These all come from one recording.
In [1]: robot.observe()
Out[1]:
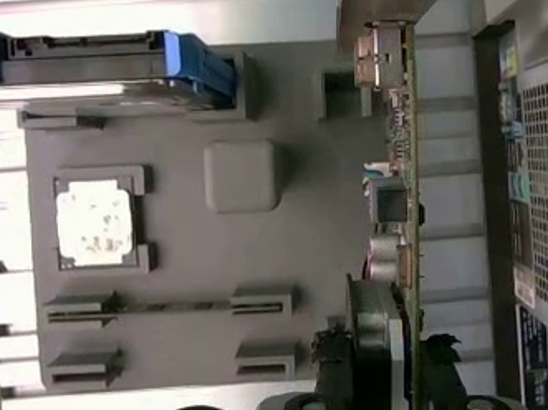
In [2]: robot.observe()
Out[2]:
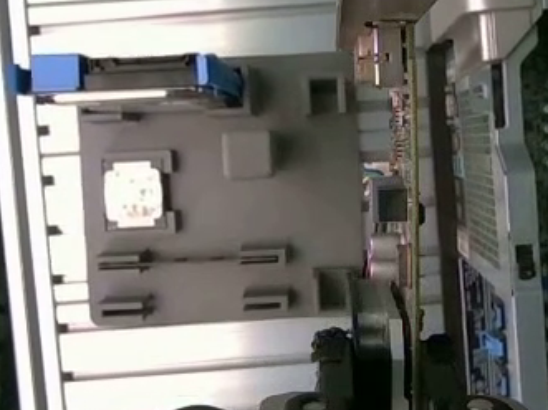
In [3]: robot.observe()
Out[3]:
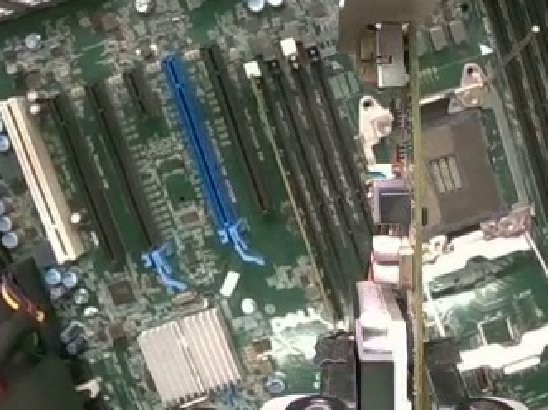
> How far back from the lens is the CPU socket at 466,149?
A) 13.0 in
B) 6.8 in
A
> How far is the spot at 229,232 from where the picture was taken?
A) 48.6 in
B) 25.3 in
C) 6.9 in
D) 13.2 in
D
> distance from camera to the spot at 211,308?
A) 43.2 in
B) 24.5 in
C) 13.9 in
C
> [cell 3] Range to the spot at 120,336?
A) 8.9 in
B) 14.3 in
B
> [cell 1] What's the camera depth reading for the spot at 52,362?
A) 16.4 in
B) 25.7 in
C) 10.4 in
A
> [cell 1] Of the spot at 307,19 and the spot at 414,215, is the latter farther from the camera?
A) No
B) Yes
A
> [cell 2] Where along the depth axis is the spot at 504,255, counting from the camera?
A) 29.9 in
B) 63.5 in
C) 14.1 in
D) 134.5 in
C
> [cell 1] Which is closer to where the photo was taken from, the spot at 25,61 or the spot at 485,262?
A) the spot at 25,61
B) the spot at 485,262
A
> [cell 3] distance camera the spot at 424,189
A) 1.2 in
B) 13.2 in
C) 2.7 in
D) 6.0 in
B
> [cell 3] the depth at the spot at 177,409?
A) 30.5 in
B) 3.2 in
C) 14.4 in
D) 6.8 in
C
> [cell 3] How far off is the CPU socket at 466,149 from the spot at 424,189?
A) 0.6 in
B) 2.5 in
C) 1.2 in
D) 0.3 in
C
